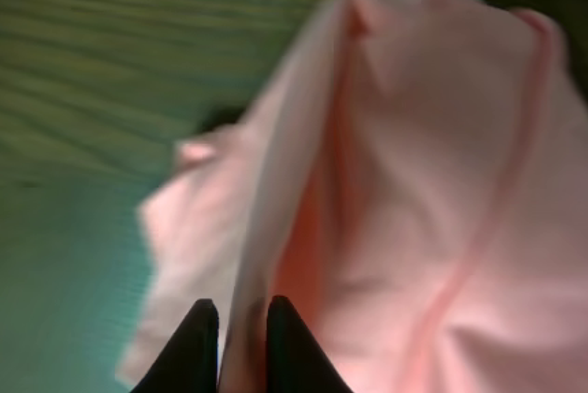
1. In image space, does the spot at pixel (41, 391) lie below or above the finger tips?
below
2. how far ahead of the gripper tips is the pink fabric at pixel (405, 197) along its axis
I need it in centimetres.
6.9
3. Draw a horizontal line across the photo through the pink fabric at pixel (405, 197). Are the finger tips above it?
no
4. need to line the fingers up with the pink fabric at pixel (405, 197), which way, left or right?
right
